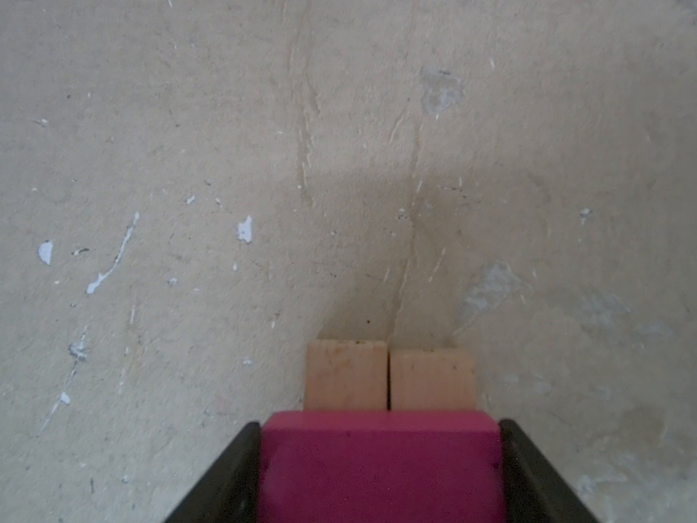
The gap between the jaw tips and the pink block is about 1.8 cm.
